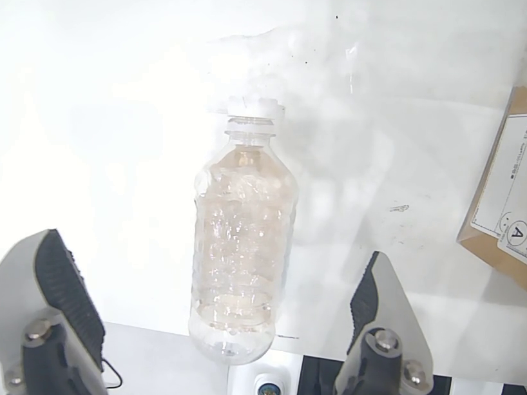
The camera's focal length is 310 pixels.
How far should the jaws open to grab the bottle at pixel 247,191? Measure in millimetres. Tell me briefly. Around 62 millimeters across.
Need the bottle at pixel 247,191's length. Measure in millimetres. Tell me briefly. I'd guess 175 millimeters.
Work out how far the bottle at pixel 247,191 is from the camera's viewpoint. Measure in millimetres. Tell me briefly. 181 millimeters or so.
